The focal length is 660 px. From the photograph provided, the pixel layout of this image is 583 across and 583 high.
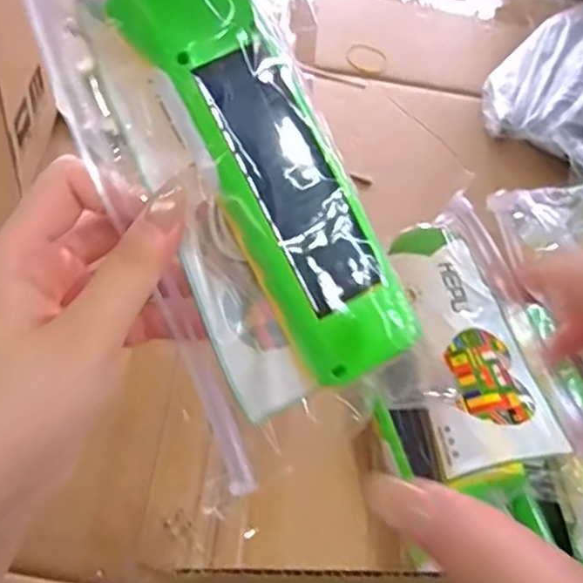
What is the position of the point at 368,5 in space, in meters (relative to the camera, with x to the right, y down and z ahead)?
(0.096, -0.363, 0.820)

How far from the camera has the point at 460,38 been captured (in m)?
0.804

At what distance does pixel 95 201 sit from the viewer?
0.767 feet

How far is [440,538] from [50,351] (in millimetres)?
131

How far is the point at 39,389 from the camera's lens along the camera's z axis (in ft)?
0.689

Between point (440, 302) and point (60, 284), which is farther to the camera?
point (440, 302)

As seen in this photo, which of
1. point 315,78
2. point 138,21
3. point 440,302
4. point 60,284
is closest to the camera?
point 138,21

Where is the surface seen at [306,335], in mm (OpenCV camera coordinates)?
(4, 14, 227)

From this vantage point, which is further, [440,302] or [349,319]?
[440,302]

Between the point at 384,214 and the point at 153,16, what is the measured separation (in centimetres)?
40.9

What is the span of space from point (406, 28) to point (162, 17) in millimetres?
672

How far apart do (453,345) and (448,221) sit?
11.8 centimetres

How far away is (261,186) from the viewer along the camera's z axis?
8.59 inches

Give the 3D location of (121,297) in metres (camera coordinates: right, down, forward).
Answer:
(-0.058, 0.002, 0.221)

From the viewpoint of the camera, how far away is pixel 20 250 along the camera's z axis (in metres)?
0.219

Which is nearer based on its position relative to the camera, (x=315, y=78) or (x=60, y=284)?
(x=60, y=284)

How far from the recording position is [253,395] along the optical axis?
0.806 feet

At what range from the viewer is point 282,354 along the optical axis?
0.810 ft

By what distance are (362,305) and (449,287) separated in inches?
9.00

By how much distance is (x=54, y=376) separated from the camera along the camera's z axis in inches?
8.31

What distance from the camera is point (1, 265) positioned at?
0.707ft

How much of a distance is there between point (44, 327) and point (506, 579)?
0.151 meters

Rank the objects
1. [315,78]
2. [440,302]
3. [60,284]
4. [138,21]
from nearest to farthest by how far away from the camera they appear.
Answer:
[138,21], [60,284], [440,302], [315,78]
